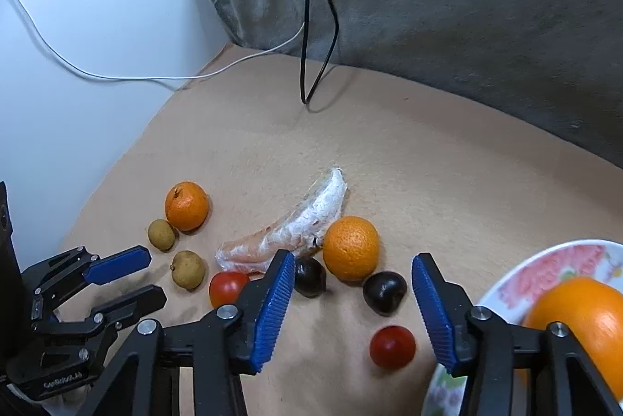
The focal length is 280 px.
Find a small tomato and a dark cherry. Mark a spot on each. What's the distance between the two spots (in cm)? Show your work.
Small tomato: pixel (391, 347), depth ≈ 12.2 cm
Dark cherry: pixel (385, 292), depth ≈ 14.1 cm
Difference across the image ≈ 2.3 cm
Depth difference = 14.1 - 12.2 = 1.9 cm
Distance = √(difference across the image² + depth difference²) = √(2.3² + 1.9²) = 3.0 cm
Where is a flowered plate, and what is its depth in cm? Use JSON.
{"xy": [572, 259], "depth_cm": 11.6}
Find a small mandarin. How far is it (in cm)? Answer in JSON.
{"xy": [351, 247], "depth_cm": 14.7}
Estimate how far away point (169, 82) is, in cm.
33.5
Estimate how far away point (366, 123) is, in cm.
23.3
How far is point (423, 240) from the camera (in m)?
0.17
